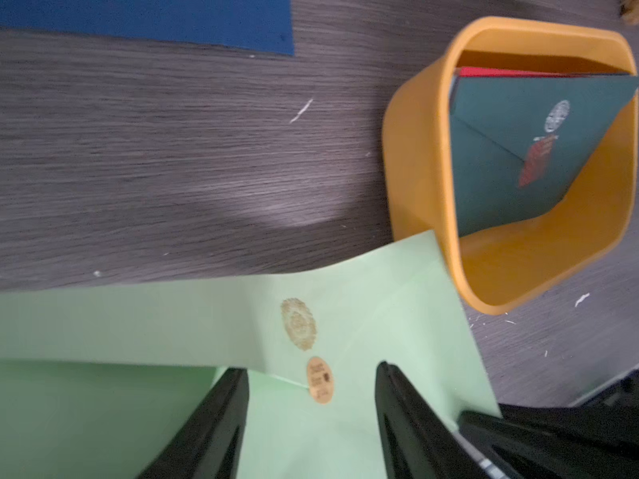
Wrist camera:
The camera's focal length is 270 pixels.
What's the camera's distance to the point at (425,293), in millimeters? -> 166 millimeters
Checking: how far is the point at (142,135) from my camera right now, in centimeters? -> 14.7 centimeters
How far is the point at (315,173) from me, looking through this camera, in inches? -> 7.7 inches
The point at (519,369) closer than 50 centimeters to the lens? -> Yep
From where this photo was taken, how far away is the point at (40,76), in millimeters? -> 125 millimeters
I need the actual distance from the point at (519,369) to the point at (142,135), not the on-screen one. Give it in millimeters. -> 445 millimeters
